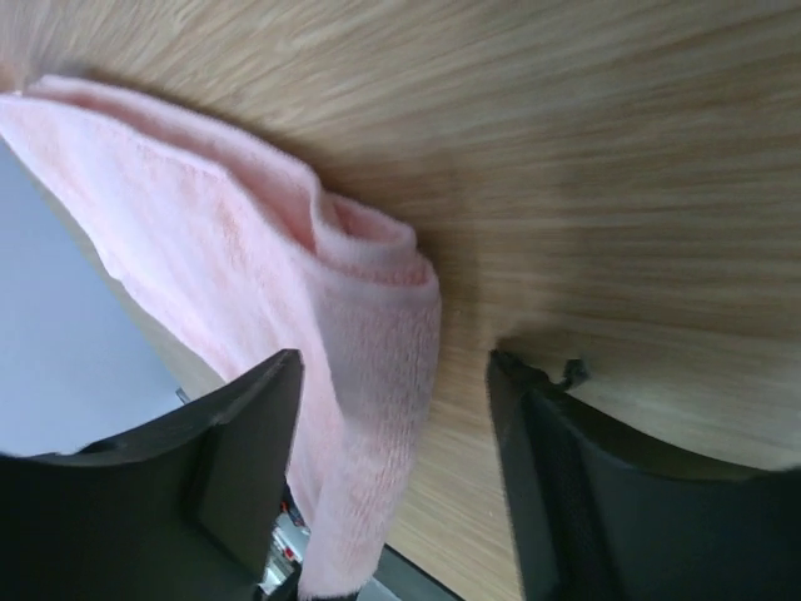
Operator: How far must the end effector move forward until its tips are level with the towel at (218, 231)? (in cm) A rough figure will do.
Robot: 7 centimeters
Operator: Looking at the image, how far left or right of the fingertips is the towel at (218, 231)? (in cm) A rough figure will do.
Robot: Left by 7 centimeters
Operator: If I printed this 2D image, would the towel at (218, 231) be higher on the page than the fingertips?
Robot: Yes
